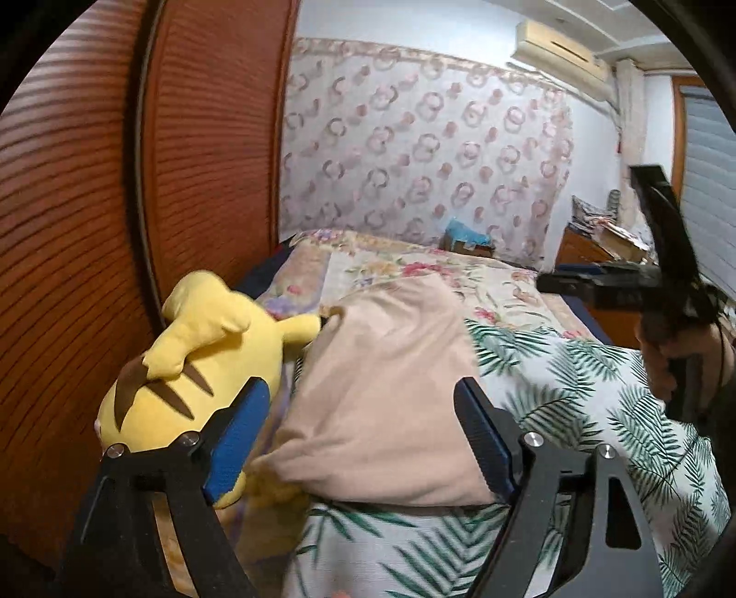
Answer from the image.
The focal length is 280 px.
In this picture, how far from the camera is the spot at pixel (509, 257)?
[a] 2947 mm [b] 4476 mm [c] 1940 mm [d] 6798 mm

c

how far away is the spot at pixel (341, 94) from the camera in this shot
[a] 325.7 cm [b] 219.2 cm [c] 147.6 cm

c

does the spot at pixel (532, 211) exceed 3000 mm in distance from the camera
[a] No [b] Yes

a

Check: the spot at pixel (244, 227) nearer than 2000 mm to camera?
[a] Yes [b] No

a

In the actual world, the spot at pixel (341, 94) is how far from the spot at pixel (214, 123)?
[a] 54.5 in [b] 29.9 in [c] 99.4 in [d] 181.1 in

a

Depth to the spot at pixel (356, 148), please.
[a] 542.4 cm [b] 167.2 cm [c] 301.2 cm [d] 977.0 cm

b

